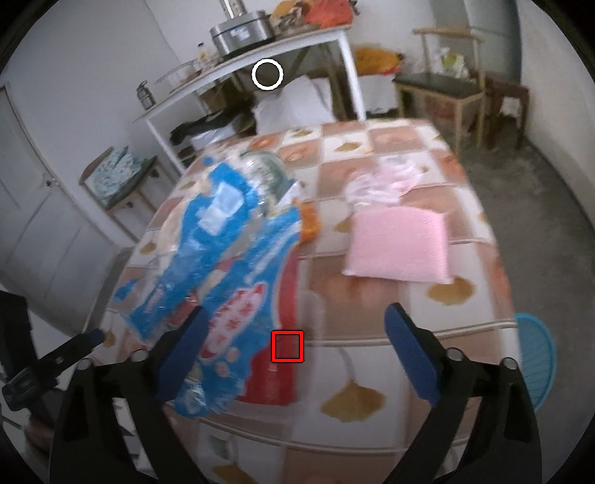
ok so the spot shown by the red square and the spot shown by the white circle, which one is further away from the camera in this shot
the spot shown by the white circle
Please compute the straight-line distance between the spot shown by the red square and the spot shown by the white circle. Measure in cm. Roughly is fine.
approx. 202 cm
